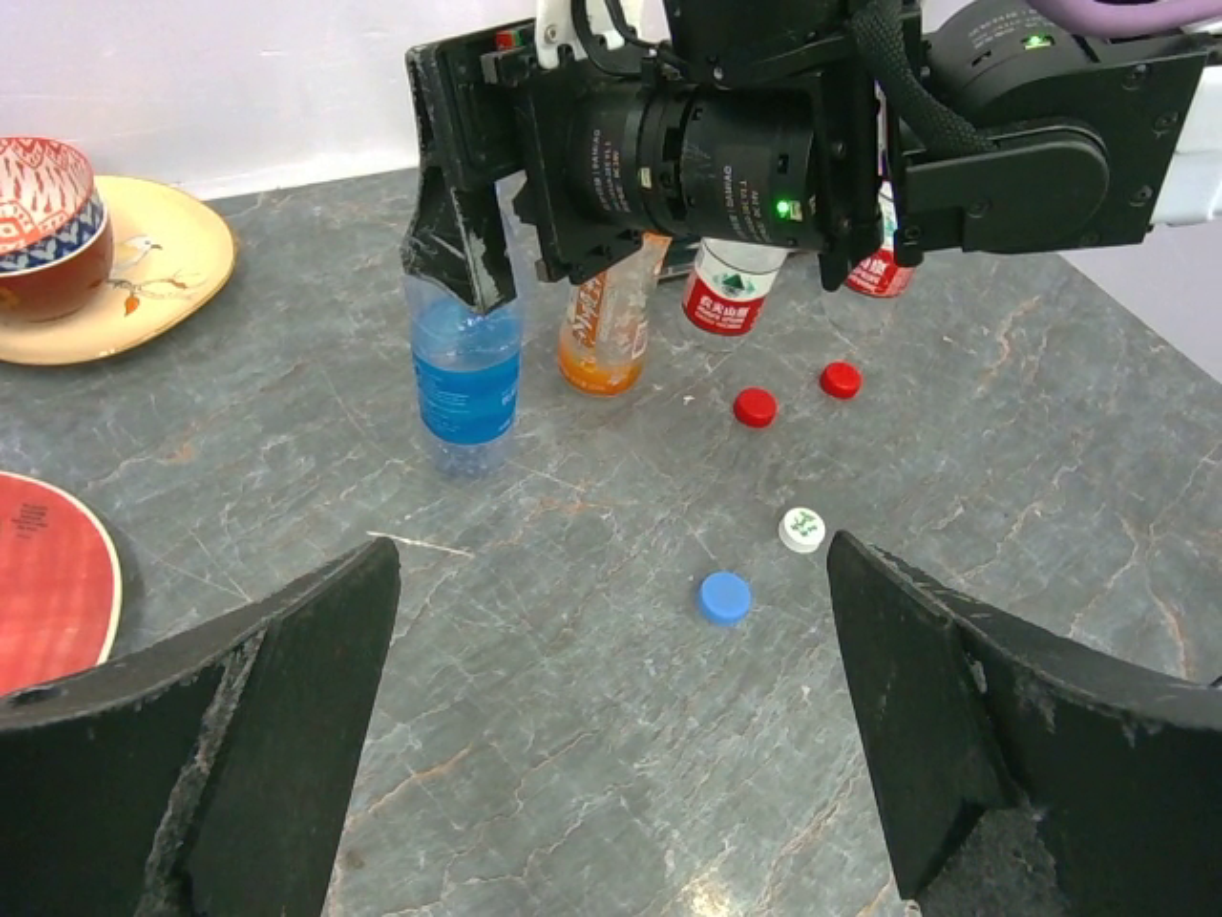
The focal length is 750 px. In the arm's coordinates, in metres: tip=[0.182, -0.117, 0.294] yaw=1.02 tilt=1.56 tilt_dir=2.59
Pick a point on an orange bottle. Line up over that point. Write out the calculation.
Orange bottle: pixel (604, 329)
Spot straight below the gripper: (534, 856)
Offset right in the picture ≈ 0.020 m
Offset up in the picture ≈ 0.304 m
Picture right, in the arm's axes = (cos(yaw), sin(yaw)) = (cos(1.02), sin(1.02)) = (0.523, 0.852)
Picture up, in the arm's axes = (-sin(yaw), cos(yaw)) = (-0.852, 0.523)
Move = offset right * picture right + offset up * picture up = 0.020 * (0.523, 0.852) + 0.304 * (-0.852, 0.523) = (-0.249, 0.176) m
Goal = tip + move = (0.182, -0.117) + (-0.249, 0.176) = (-0.067, 0.059) m
Length of the move = sqrt((-0.249)^2 + 0.176^2) = 0.305 m
Lined up to begin with (within 0.02 m)? 0.305 >= 0.02, so no
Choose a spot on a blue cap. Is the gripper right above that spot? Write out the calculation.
Blue cap: pixel (722, 600)
Spot straight below the gripper: (534, 856)
Offset right in the picture ≈ 0.105 m
Offset up in the picture ≈ 0.144 m
Picture right, in the arm's axes = (cos(yaw), sin(yaw)) = (cos(1.02), sin(1.02)) = (0.523, 0.852)
Picture up, in the arm's axes = (-sin(yaw), cos(yaw)) = (-0.852, 0.523)
Move = offset right * picture right + offset up * picture up = 0.105 * (0.523, 0.852) + 0.144 * (-0.852, 0.523) = (-0.068, 0.165) m
Goal = tip + move = (0.182, -0.117) + (-0.068, 0.165) = (0.114, 0.048) m
Length of the move = sqrt((-0.068)^2 + 0.165^2) = 0.178 m
Lined up (within 0.02 m)? 0.178 >= 0.02, so no
